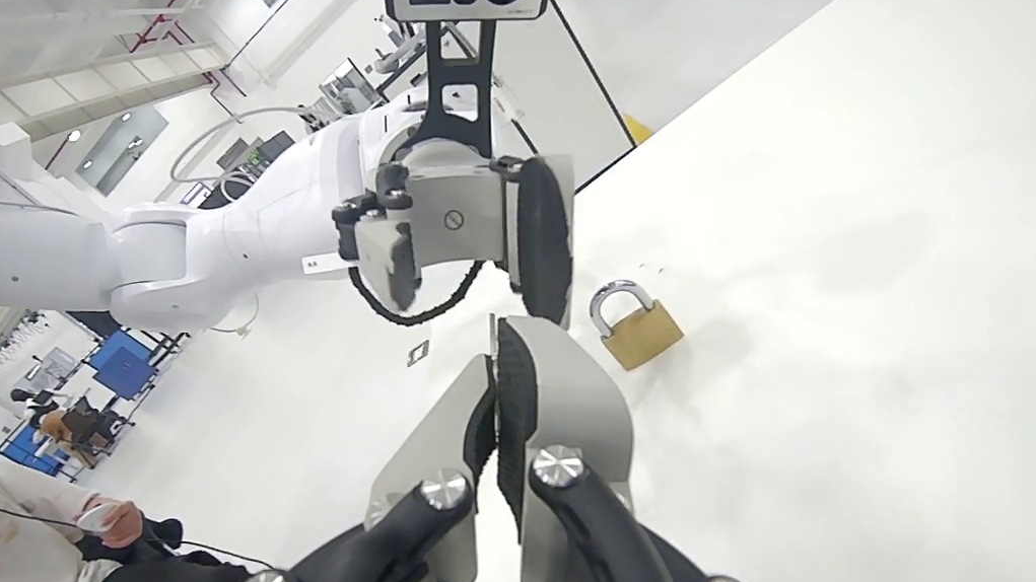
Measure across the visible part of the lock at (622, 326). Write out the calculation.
True span ≈ 4.2 cm
Opposite edges: (602, 341), (657, 301)
Span in the image = √((657 - 602)² + (341 - 301)²) = 68 px
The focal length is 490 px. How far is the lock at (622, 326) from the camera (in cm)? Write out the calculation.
Distance from the camera = focal length · true span / span in the image = 490 · 4.2 / 68 = 30.3 cm
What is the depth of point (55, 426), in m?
4.306
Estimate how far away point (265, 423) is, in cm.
308.2
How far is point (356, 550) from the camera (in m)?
0.076
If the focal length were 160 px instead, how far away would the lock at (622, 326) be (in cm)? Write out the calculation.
Distance from the camera = focal length · true span / span in the image = 160 · 4.2 / 68 = 9.9 cm
